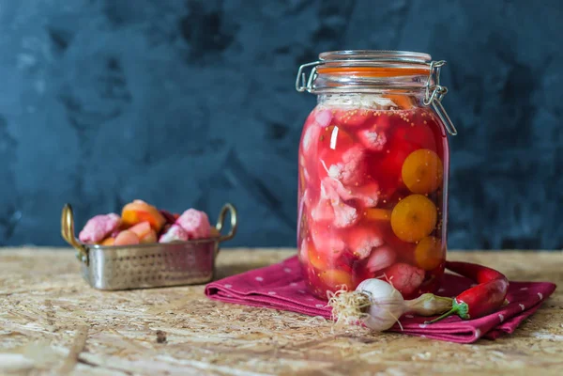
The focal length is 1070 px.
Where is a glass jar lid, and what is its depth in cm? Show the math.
Pixel: (376, 76)
Edge pixels: (299, 67), (446, 87)
Size in pixels = √((446 − 299)² + (87 − 67)²) = 148 px
True size ≈ 11.6 cm
Distance = focal length × true size / size in pixels = 1070 × 11.6 / 148 = 83.9 cm
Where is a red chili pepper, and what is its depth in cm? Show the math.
Pixel: (479, 292)
Edge pixels: (428, 322), (499, 272)
Size in pixels = √((499 − 428)² + (322 − 272)²) = 87 px
True size ≈ 6.6 cm
Distance = focal length × true size / size in pixels = 1070 × 6.6 / 87 = 81.2 cm
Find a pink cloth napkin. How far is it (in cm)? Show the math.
Pixel: (301, 301)
Edge pixels: (205, 287), (529, 315)
Size in pixels = √((529 − 205)² + (315 − 287)²) = 325 px
True size ≈ 26.5 cm
Distance = focal length × true size / size in pixels = 1070 × 26.5 / 325 = 87.2 cm
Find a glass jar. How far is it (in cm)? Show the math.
Pixel: (372, 171)
Edge pixels: (371, 276), (376, 51)
Size in pixels = √((376 − 371)² + (276 − 51)²) = 225 px
True size ≈ 17.5 cm
Distance = focal length × true size / size in pixels = 1070 × 17.5 / 225 = 83.2 cm
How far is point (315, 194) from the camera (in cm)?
84.7
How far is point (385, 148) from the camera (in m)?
0.816
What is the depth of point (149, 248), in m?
0.930
